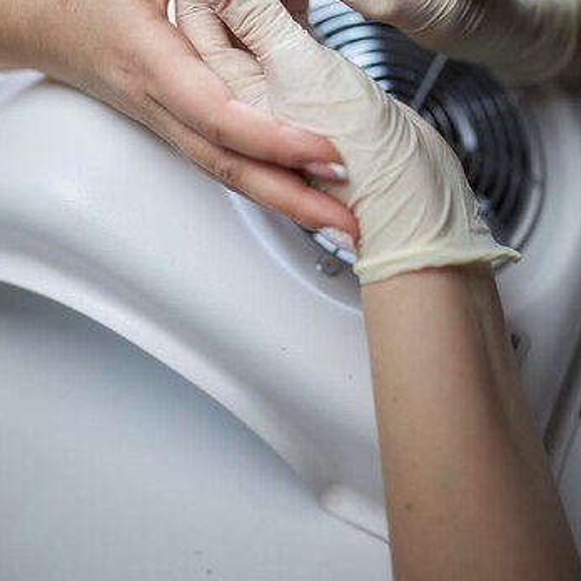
The spot at pixel (65, 90) lies at a distance from the vent grille near (451, 114) of about 185 mm.
Relative to the camera, the vent grille sits at a depth of 554 mm.
Along the camera's viewing axis, the spot at pixel (199, 247) is 481 mm out.
